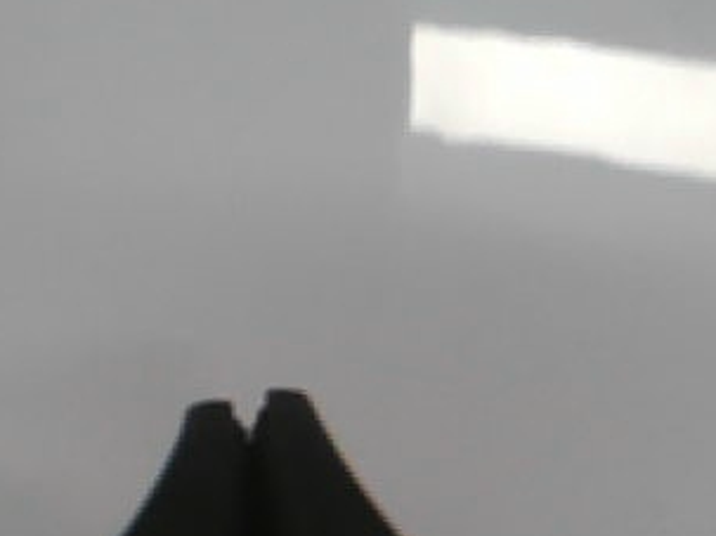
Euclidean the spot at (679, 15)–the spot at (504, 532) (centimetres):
7.8
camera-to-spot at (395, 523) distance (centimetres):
16.1
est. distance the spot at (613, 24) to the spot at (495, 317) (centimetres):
4.7
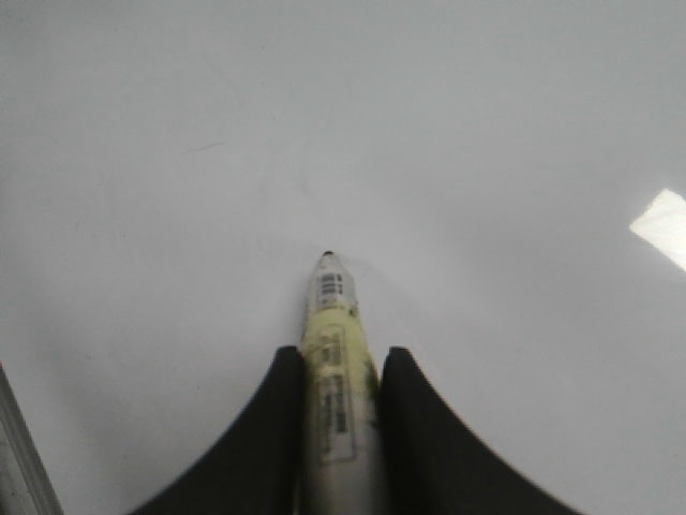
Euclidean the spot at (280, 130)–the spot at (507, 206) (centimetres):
9.5
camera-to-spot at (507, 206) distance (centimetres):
17.9
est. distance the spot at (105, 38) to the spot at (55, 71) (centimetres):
3.1
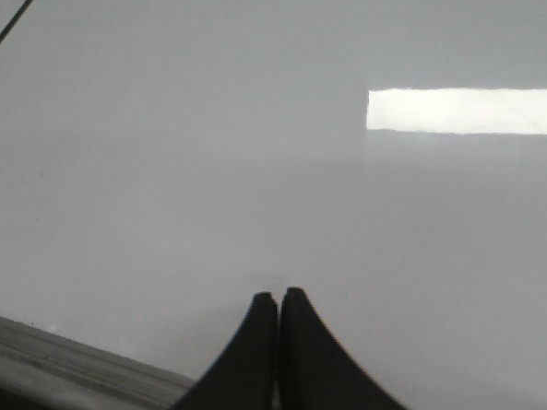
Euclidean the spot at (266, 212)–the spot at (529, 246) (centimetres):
8.2
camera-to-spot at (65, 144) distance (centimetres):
18.4
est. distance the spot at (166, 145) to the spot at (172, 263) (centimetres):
4.5
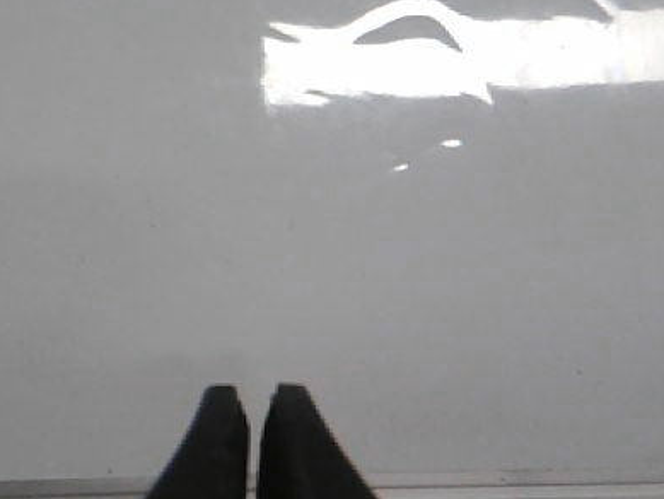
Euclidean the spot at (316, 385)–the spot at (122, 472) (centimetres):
3.7
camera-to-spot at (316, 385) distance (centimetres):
15.3
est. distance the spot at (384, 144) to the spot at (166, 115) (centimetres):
4.3
